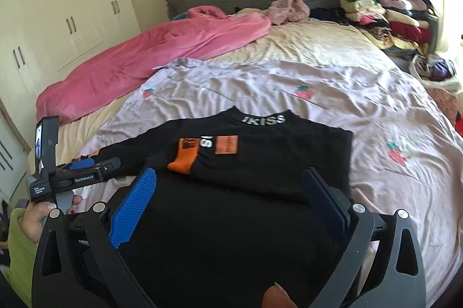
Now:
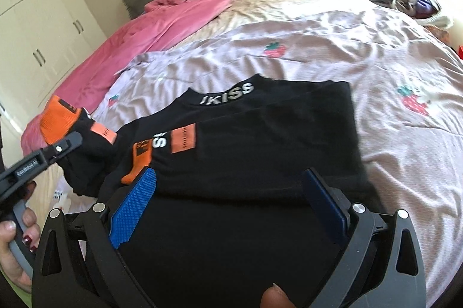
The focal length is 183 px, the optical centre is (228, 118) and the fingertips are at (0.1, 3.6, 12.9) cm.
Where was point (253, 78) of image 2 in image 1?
[286, 113]
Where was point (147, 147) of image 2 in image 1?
[194, 144]
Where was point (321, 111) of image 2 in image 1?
[329, 147]
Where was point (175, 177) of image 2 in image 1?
[216, 171]
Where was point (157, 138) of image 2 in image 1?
[204, 139]
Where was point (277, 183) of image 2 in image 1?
[293, 187]
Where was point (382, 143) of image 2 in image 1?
[365, 177]
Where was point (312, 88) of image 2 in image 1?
[326, 130]
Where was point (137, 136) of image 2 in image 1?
[180, 132]
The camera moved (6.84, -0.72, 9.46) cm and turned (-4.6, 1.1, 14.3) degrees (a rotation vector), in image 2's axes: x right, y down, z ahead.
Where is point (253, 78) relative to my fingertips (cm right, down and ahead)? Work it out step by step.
Same point in image 1: (286, 113)
Lens distortion: small
With the camera's turn undone = (286, 113) rotated by (4.6, -1.1, -14.3) degrees = (278, 85)
Parallax in x = 278 - 253 = 25 px
Pixels from centre = 278 - 228 = 50 px
Depth = (focal length * move right - pixels from centre * move ahead) / parallax = (183 * 6.84 - 50 * 9.46) / 25 = (1251.72 - 473) / 25 = 778.72 / 25 = 31.1 cm
Right of the camera = (x - centre x) * depth / focal length = (253 - 228) * 31.1 / 183 = 4.2 cm
Down from the camera = (y - centre y) * depth / focal length = (78 - 118) * 31.1 / 183 = -6.8 cm
From the fingertips = (right, down, depth) - fingertips = (4.2, -6.8, 31.1) - (0.1, 3.6, 12.9) = (4.1, -10.4, 18.2) cm
If I closed now, would that point be between the fingertips? no
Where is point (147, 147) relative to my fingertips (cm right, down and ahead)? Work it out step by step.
Same point in image 1: (194, 144)
Lens distortion: too large to triangulate
Depth by eye ≈ 28.2 cm
Right of the camera ≈ -13.6 cm
Down from the camera ≈ 4.9 cm
From the fingertips = (right, down, depth) - fingertips = (-13.6, 4.9, 28.2) - (0.1, 3.6, 12.9) = (-13.7, 1.3, 15.3) cm
If I closed now, would that point be between the fingertips? no
